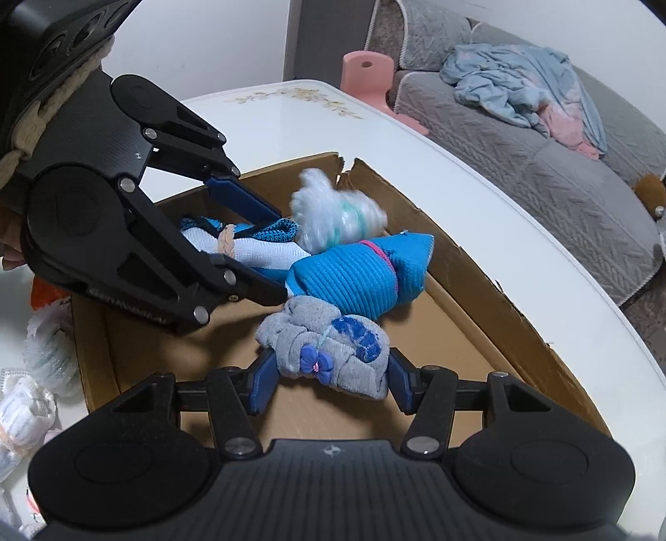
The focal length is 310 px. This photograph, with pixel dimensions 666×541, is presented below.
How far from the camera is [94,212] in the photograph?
0.086 metres

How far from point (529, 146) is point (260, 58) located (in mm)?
1175

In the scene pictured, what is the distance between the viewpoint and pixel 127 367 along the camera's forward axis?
158mm

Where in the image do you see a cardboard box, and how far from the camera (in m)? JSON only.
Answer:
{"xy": [479, 291], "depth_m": 0.190}

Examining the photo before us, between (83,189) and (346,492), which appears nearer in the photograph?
(346,492)

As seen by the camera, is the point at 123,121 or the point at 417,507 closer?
the point at 417,507

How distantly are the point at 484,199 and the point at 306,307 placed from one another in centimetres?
28.5

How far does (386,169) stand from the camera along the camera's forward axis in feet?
1.080

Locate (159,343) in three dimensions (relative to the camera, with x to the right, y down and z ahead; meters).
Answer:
(-0.107, 0.036, 0.172)

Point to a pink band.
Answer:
(389, 258)

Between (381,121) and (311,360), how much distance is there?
0.407 meters

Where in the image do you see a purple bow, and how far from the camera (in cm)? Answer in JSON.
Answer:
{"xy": [322, 363], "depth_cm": 13.4}

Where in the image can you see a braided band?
[227,240]

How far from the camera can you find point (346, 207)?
203mm

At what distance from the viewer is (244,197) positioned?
0.179m

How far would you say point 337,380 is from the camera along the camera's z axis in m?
0.132

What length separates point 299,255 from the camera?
0.627 feet

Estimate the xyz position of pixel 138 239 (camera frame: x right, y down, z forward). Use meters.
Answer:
(-0.078, -0.019, 0.108)

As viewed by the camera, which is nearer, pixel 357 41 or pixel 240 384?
pixel 240 384

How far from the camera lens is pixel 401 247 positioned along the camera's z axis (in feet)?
0.599

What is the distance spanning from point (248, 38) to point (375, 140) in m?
1.159
